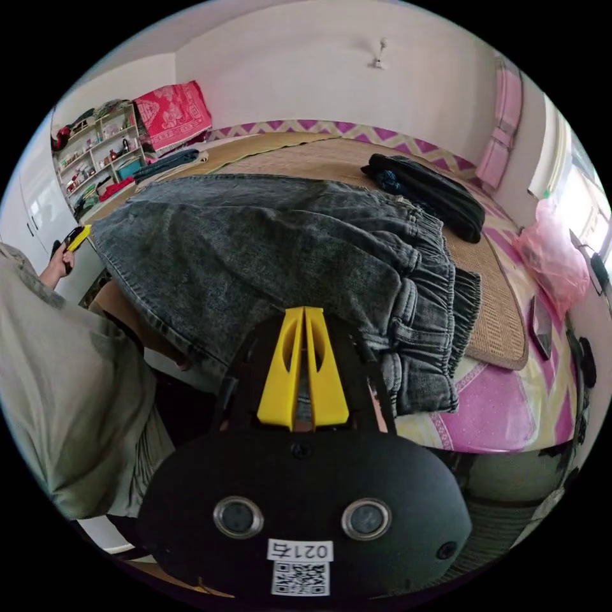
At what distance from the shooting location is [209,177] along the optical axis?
54.7 centimetres

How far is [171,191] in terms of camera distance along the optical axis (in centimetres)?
49.2

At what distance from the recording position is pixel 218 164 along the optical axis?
72.1 centimetres

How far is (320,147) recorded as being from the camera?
37.54 inches

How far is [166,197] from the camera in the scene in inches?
17.91

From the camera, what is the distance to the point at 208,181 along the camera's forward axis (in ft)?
1.731
